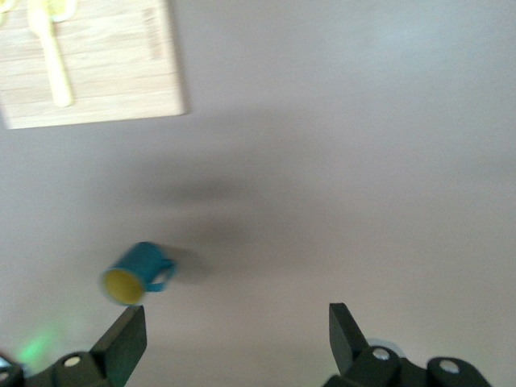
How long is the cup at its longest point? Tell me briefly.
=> Probably 0.120 m.
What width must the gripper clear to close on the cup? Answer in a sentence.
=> It's about 0.082 m across.
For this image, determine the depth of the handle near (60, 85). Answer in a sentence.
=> The camera is 0.517 m from the handle near (60, 85).
